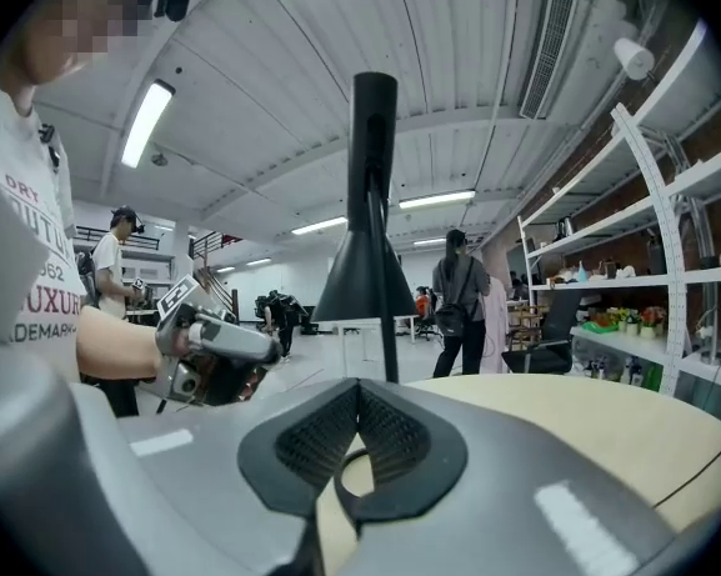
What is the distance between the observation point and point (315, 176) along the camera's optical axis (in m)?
2.53

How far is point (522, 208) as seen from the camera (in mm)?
2718

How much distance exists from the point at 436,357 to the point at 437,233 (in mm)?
3200

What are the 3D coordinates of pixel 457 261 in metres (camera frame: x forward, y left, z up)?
(1.459, -0.810, 0.218)

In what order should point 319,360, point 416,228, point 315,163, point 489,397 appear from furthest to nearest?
point 416,228, point 319,360, point 315,163, point 489,397

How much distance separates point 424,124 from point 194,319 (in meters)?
2.31

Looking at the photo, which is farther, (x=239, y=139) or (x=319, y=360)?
(x=319, y=360)

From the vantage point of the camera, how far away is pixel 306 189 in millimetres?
2827

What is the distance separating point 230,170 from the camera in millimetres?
2028

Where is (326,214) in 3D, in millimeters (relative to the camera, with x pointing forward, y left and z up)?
(3874, 726, 1591)

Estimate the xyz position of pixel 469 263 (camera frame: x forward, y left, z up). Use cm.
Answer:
(142.1, -89.4, 20.6)

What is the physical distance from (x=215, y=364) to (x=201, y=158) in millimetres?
2860

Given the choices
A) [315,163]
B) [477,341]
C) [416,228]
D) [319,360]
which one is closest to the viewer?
[477,341]

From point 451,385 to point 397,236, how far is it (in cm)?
475.5

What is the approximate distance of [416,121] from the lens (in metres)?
1.52

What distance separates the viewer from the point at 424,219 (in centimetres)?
429.4

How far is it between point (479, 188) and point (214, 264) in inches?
290.38

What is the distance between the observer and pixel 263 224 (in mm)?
3920

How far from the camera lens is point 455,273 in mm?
1461

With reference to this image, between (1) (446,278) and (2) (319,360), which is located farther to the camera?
(2) (319,360)

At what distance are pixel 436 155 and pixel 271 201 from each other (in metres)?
2.78

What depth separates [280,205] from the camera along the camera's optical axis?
322.2 cm

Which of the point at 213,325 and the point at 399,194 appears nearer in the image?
the point at 213,325
